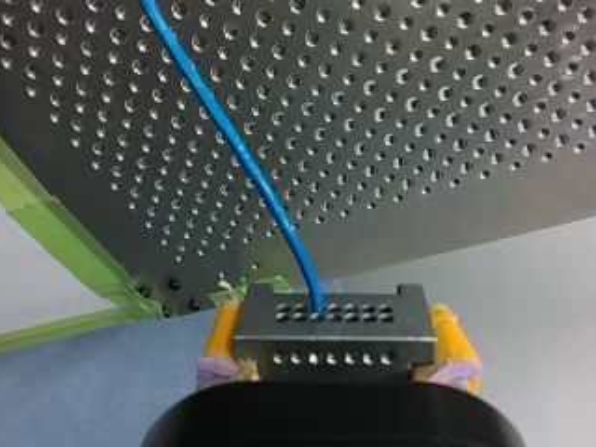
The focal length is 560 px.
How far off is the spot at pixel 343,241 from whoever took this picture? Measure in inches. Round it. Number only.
17
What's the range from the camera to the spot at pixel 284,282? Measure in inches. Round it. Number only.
18
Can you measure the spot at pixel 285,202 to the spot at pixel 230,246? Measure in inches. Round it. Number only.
3
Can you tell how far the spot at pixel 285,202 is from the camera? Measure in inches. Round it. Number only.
16
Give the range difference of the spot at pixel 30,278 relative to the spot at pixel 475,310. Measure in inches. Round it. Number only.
-11
